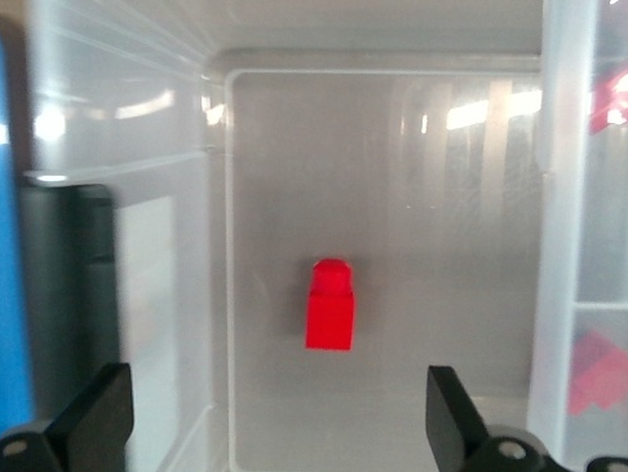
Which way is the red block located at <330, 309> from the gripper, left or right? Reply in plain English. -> To grasp the red block located at <330, 309>, the jaws have to slide right.
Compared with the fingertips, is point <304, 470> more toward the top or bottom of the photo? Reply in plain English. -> Point <304, 470> is closer to the bottom edge than the fingertips.
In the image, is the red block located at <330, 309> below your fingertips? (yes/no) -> No.
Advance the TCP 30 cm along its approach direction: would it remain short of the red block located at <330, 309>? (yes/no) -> No
